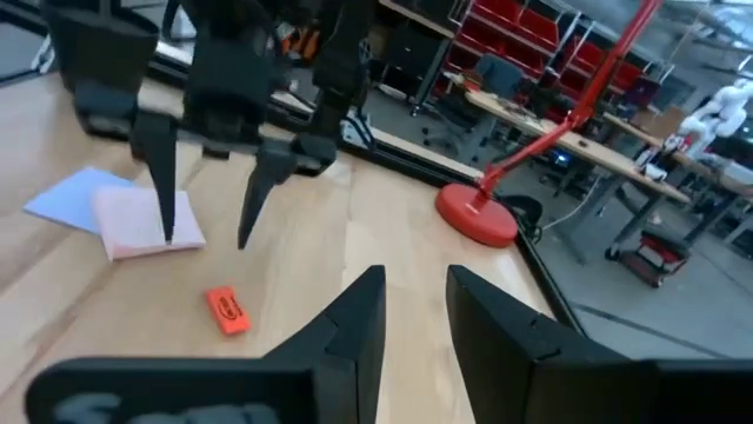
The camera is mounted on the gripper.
1. Which way is the orange eraser located at (233,323), left or right of the gripper jaws?
Left
2. In this wrist-cam shot, should you move up or down to point straight at the orange eraser located at (233,323)?
Down
3. How much farther forward along the gripper's pointing direction is the orange eraser located at (233,323) than the fingertips, in cm?
~15.3 centimetres
